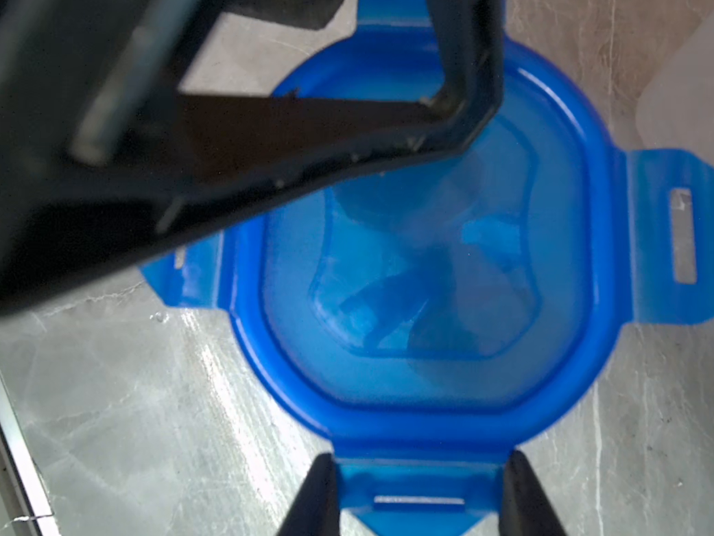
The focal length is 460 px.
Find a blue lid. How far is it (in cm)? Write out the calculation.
Position in the image: (425, 254)
Endpoints: (292, 413), (608, 138)
Size in the image = √((608 - 292)² + (413 - 138)²) = 419 px
Actual size ≈ 8.1 cm
Distance from the camera = focal length · actual size / size in the image = 460 · 8.1 / 419 = 8.9 cm
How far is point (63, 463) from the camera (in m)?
0.23
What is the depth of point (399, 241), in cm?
9.2
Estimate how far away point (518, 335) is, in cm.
9.0
